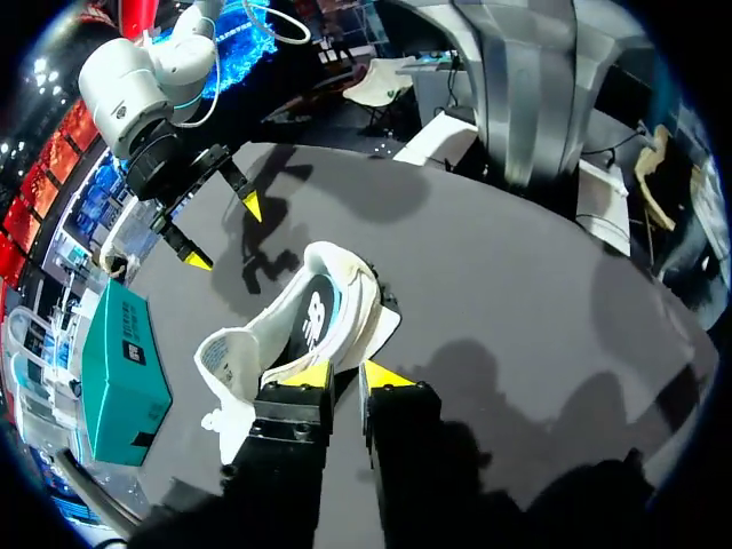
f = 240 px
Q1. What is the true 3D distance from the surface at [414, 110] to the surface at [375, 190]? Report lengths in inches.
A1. 85.0 inches or so.

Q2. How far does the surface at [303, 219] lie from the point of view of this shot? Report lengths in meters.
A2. It's roughly 0.403 meters from the lens.

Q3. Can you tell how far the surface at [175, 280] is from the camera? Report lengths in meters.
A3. 0.475 meters, roughly.

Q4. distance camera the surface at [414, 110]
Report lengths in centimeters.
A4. I'd say 190.6 centimeters.

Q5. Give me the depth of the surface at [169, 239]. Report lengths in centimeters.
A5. Depth: 23.1 centimeters.

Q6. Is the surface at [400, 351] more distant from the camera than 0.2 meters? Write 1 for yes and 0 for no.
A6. 1

